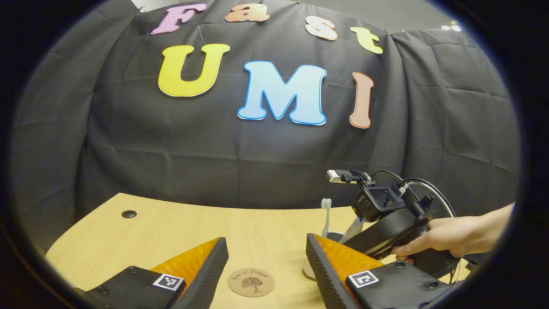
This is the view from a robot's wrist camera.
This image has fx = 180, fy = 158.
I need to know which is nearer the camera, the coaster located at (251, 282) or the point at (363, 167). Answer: the coaster located at (251, 282)
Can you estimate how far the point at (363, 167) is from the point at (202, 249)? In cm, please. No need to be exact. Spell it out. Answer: ninety-three centimetres
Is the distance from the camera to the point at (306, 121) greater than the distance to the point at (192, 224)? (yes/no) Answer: yes
